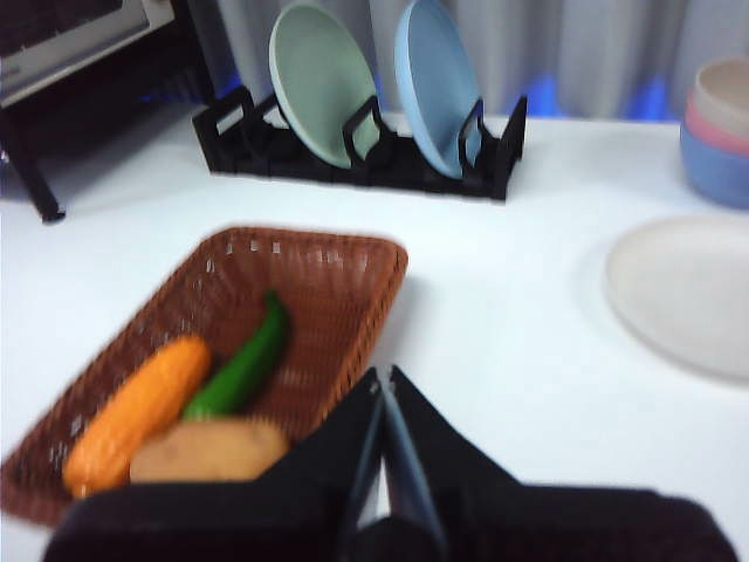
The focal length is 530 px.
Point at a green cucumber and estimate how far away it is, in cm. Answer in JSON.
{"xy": [244, 363], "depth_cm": 38.6}
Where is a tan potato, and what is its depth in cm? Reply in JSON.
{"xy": [207, 451], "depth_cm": 30.3}
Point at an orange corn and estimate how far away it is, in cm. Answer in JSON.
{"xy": [138, 411], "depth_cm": 34.6}
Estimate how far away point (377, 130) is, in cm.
70.8
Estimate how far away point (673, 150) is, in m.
0.648
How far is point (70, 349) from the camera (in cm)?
48.0
